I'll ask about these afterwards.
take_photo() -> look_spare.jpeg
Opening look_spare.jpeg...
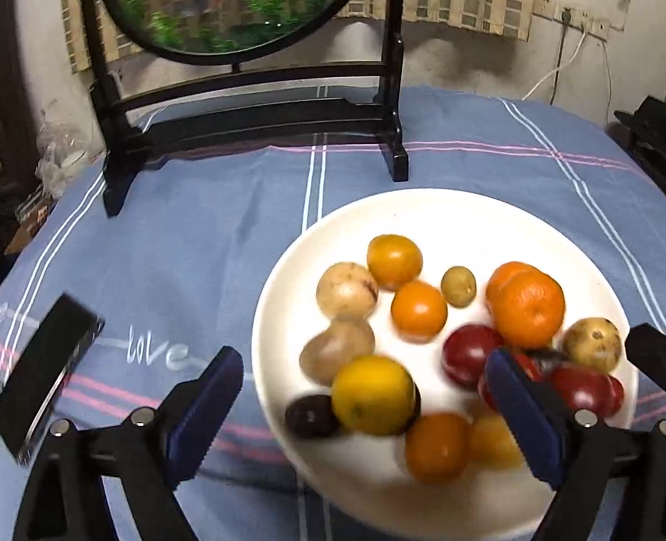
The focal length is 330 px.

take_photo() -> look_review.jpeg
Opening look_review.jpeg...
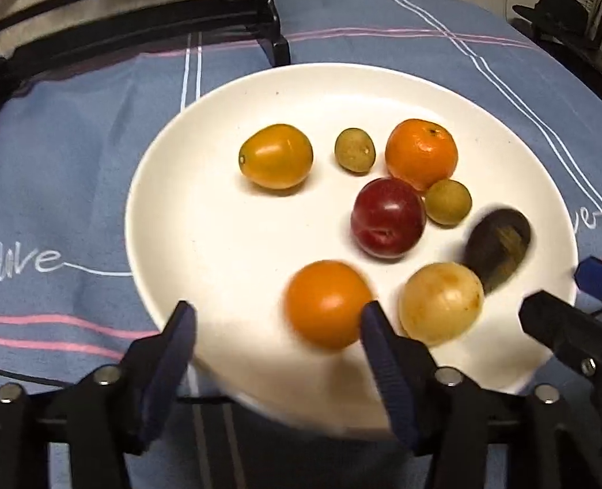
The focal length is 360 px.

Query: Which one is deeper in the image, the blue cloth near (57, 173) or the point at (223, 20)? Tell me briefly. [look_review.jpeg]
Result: The point at (223, 20) is further away.
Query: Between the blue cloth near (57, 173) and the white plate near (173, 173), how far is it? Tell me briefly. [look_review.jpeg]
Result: Around 10.8 cm, point to point.
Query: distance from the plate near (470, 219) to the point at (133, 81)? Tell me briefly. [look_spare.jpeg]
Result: They're about 115.9 cm apart.
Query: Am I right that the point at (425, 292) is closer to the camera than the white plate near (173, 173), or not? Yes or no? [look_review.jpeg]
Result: Yes.
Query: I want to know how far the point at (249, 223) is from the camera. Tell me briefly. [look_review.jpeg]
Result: Its depth is about 19.5 cm.
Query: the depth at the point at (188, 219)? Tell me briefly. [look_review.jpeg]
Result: The camera is 18.8 cm from the point at (188, 219).
